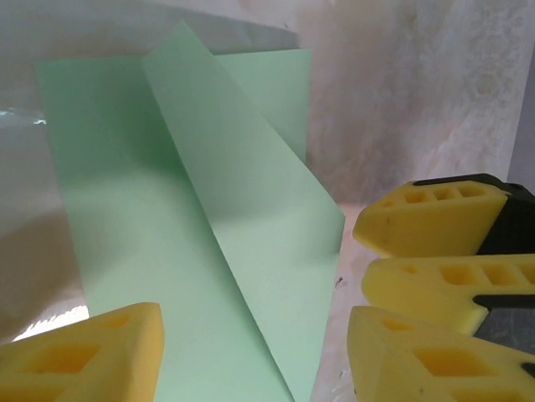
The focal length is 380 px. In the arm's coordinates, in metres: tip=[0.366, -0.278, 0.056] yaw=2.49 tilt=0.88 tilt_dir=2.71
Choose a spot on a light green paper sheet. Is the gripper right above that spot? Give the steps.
Light green paper sheet: pixel (146, 247)
Going straight down, the gripper lands at: (159, 269)
Gap right in the picture ≈ -0.003 m
Gap up in the picture ≈ 0.009 m
Picture right, in the arm's axes = (cos(yaw), sin(yaw)) = (cos(2.49), sin(2.49)) = (-0.795, 0.606)
Picture up, in the arm's axes = (-sin(yaw), cos(yaw)) = (-0.606, -0.795)
Move = gap right * picture right + gap up * picture up = -0.003 * (-0.795, 0.606) + 0.009 * (-0.606, -0.795) = (-0.003, -0.009) m
Goal = tip + move = (0.366, -0.278) + (-0.003, -0.009) = (0.363, -0.287) m
Distance to move = sqrt((-0.003)^2 + (-0.009)^2) = 0.009 m
Lined up (within 0.02 m)? 0.009 < 0.02, so yes
